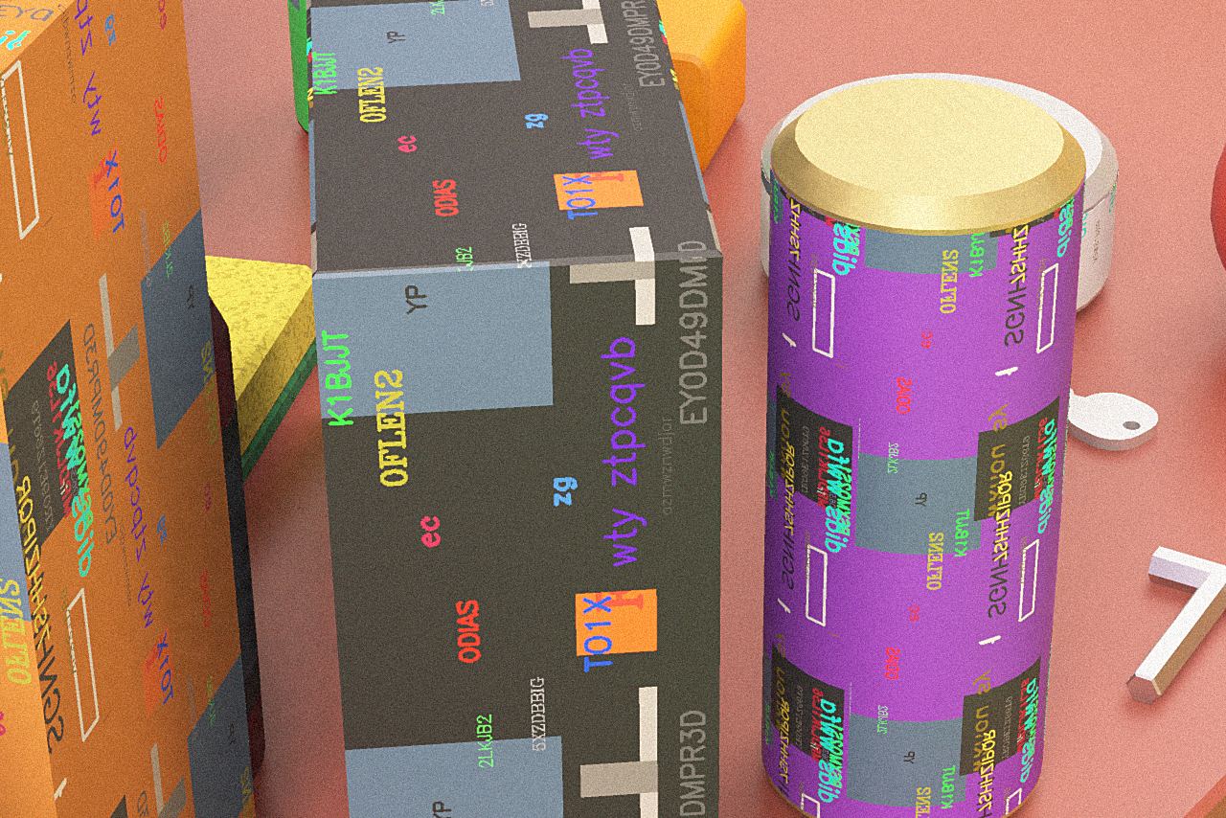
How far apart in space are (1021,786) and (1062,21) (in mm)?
366

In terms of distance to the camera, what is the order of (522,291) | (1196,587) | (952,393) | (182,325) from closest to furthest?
(522,291) → (182,325) → (952,393) → (1196,587)

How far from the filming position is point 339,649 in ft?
1.556

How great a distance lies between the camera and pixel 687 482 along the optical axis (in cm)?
46.5

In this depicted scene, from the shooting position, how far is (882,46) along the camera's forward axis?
878 millimetres

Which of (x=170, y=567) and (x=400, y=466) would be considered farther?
(x=170, y=567)

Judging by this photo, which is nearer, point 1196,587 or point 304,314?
point 1196,587

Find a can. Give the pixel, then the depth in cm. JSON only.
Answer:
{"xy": [916, 446], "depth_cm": 52.7}

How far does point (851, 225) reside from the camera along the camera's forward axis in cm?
51.0

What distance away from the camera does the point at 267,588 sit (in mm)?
651

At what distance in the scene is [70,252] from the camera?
1.432ft

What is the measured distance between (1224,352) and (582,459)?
1.006ft

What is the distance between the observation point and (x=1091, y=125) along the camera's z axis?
0.753 metres

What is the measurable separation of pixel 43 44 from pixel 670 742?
0.491ft

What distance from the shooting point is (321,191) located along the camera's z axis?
1.519 feet

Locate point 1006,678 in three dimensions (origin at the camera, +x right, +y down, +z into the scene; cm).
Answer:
(7.0, 4.8, 55.8)

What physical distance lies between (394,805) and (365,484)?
0.060 metres

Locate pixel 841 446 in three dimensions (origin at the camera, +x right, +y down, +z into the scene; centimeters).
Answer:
(3.9, 0.6, 53.2)
